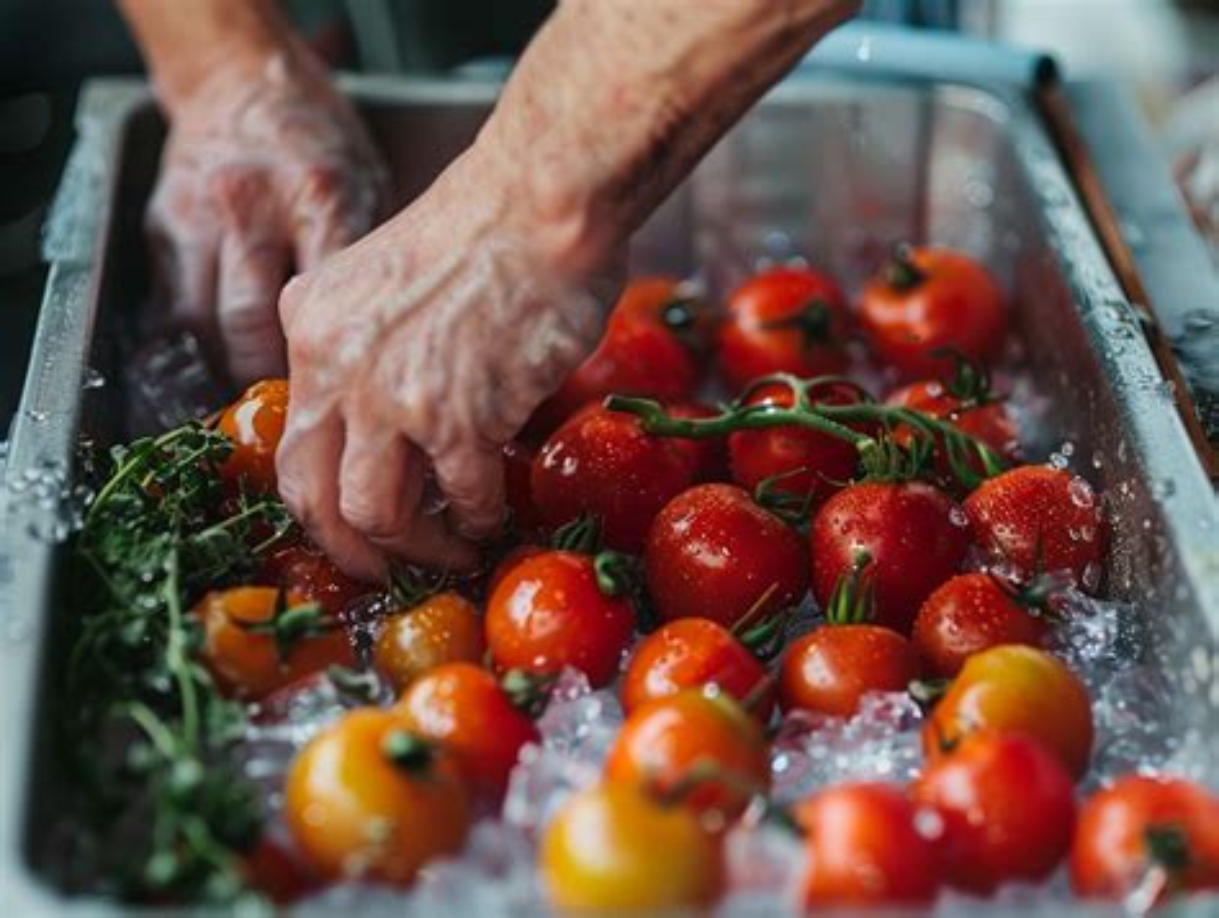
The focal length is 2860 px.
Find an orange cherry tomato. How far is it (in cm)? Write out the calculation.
Location: (374, 801)
Edge pixels: (289, 777), (469, 824)
Apparent span = sqrt((469 - 289)^2 + (824 - 777)^2) = 186 px
Real span ≈ 4.3 cm
Distance from the camera = focal length * real span / apparent span = 2860 * 4.3 / 186 = 66.1 cm
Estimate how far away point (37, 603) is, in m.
0.704
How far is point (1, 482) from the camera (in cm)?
76.1
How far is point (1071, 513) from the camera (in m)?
0.785
